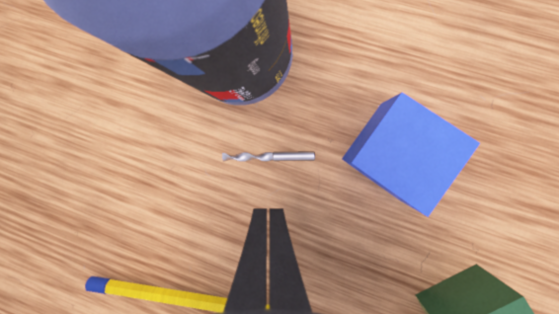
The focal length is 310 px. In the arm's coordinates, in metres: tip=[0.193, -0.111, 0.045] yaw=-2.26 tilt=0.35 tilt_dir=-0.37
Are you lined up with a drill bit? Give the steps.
Drill bit: at (273, 156)
Spot straight below the gripper: (280, 191)
Error right in the picture: about -0.004 m
Error up in the picture: about 0.022 m
Picture right, in the arm's axes = (cos(yaw), sin(yaw)) = (cos(-2.26), sin(-2.26)) = (-0.636, -0.772)
Picture up, in the arm's axes = (-sin(yaw), cos(yaw)) = (0.772, -0.636)
Move = error right * picture right + error up * picture up = -0.004 * (-0.636, -0.772) + 0.022 * (0.772, -0.636) = (0.020, -0.011) m
Target = tip + move = (0.193, -0.111) + (0.020, -0.011) = (0.213, -0.122) m
Distance to move = sqrt(0.020^2 + (-0.011)^2) = 0.023 m
Lined up (within 0.02 m)? 0.023 >= 0.02, so no
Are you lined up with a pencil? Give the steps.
Pencil: at (155, 293)
Spot straight below the gripper: (280, 191)
Error right in the picture: about -0.077 m
Error up in the picture: about -0.062 m
Picture right, in the arm's axes = (cos(yaw), sin(yaw)) = (cos(-2.26), sin(-2.26)) = (-0.636, -0.772)
Picture up, in the arm's axes = (-sin(yaw), cos(yaw)) = (0.772, -0.636)
Move = error right * picture right + error up * picture up = -0.077 * (-0.636, -0.772) + (-0.062) * (0.772, -0.636) = (0.001, 0.099) m
Target = tip + move = (0.193, -0.111) + (0.001, 0.099) = (0.194, -0.012) m
Distance to move = sqrt(0.001^2 + 0.099^2) = 0.099 m
Lined up (within 0.02 m)? 0.099 >= 0.02, so no
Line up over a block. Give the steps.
Block: at (411, 152)
Spot straight below the gripper: (280, 191)
Error right in the picture: about 0.068 m
Error up in the picture: about 0.026 m
Picture right, in the arm's axes = (cos(yaw), sin(yaw)) = (cos(-2.26), sin(-2.26)) = (-0.636, -0.772)
Picture up, in the arm's axes = (-sin(yaw), cos(yaw)) = (0.772, -0.636)
Move = error right * picture right + error up * picture up = 0.068 * (-0.636, -0.772) + 0.026 * (0.772, -0.636) = (-0.023, -0.069) m
Target = tip + move = (0.193, -0.111) + (-0.023, -0.069) = (0.170, -0.180) m
Distance to move = sqrt((-0.023)^2 + (-0.069)^2) = 0.073 m
Lined up to begin with (within 0.02 m)? 0.073 >= 0.02, so no
